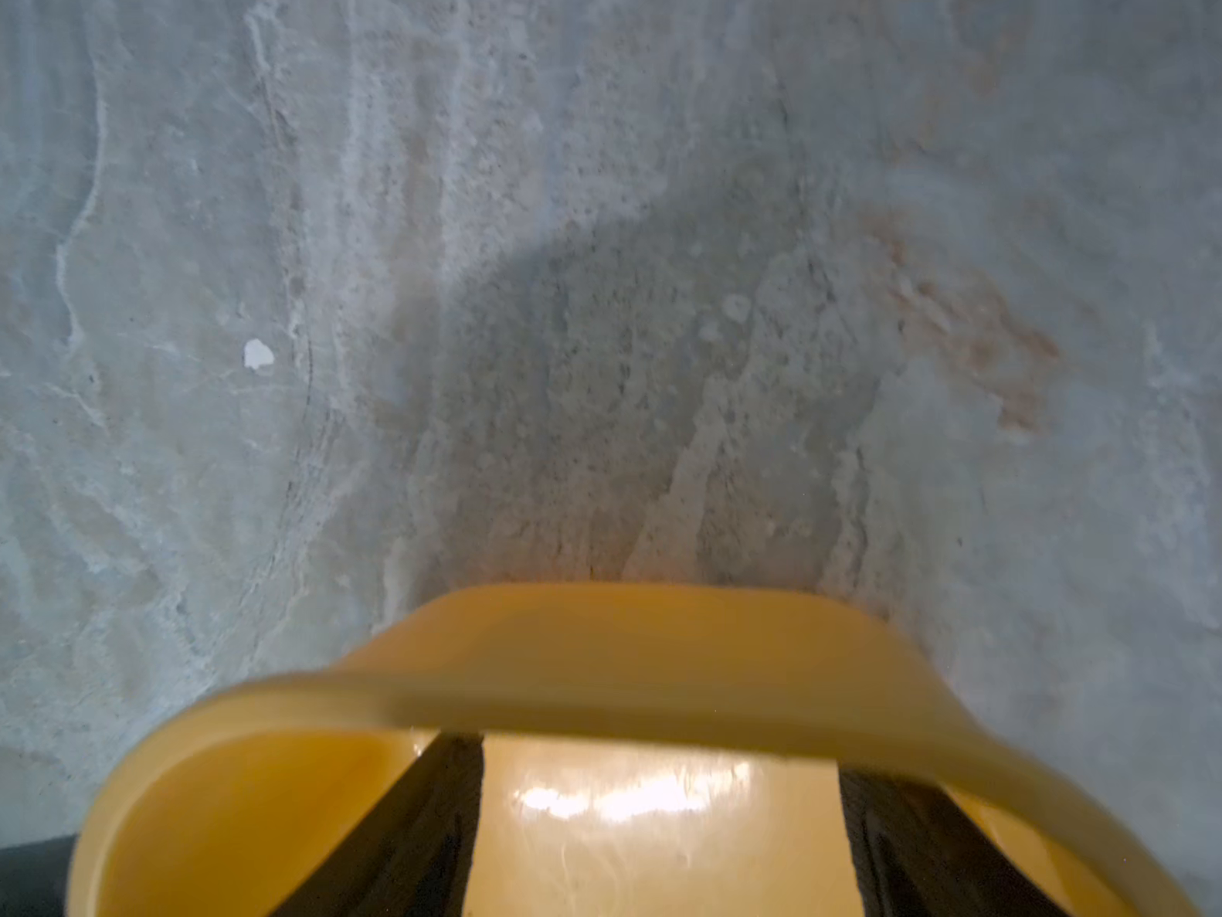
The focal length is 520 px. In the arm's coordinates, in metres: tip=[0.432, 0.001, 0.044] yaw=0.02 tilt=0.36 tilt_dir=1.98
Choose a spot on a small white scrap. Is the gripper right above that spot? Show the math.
Small white scrap: at (259, 358)
Spot straight below the gripper: (674, 640)
Offset right in the picture: about -0.109 m
Offset up in the picture: about 0.066 m
Picture right, in the arm's axes = (cos(yaw), sin(yaw)) = (cos(0.02), sin(0.02)) = (1.000, 0.020)
Picture up, in the arm's axes = (-sin(yaw), cos(yaw)) = (-0.020, 1.000)
Move = offset right * picture right + offset up * picture up = -0.109 * (1.000, 0.020) + 0.066 * (-0.020, 1.000) = (-0.110, 0.064) m
New position = tip + move = (0.432, 0.001) + (-0.110, 0.064) = (0.322, 0.065) m
Length of the move = sqrt((-0.110)^2 + 0.064^2) = 0.127 m
Lined up (within 0.02 m)? 0.127 >= 0.02, so no
